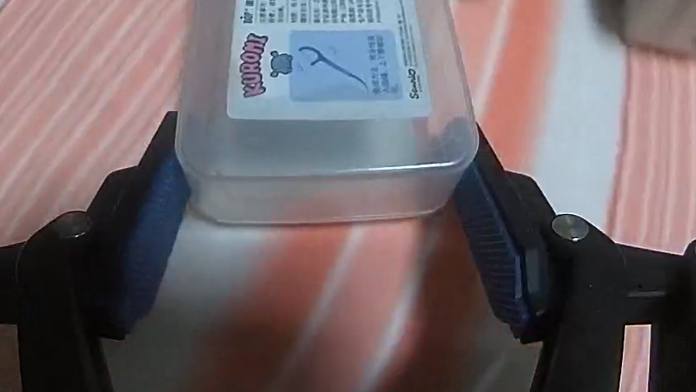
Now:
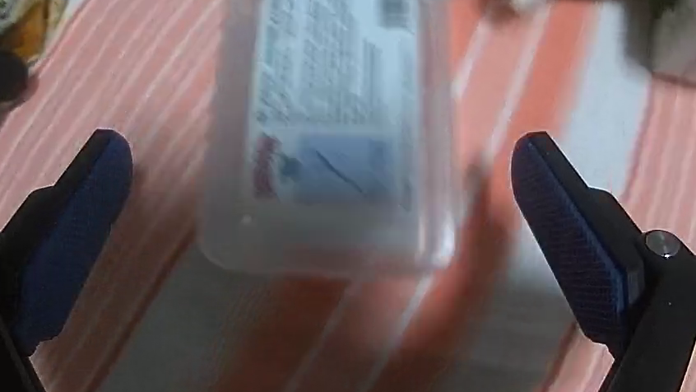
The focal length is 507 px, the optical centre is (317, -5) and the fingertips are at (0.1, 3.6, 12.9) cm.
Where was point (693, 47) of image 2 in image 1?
[664, 6]
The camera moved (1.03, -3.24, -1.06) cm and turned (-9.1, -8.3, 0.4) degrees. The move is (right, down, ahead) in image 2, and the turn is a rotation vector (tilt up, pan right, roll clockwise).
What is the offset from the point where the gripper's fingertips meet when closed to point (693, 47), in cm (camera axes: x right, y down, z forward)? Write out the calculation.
In image 1: (664, 6)
Lens distortion: too large to triangulate
Depth: about 12.1 cm
Right of the camera: about 11.3 cm
Down from the camera: about 1.6 cm
Offset = (right, down, depth) - fingertips = (11.3, 1.6, 12.1) - (0.1, 3.6, 12.9) = (11.2, -2.0, -0.8) cm
Between the fingers? no
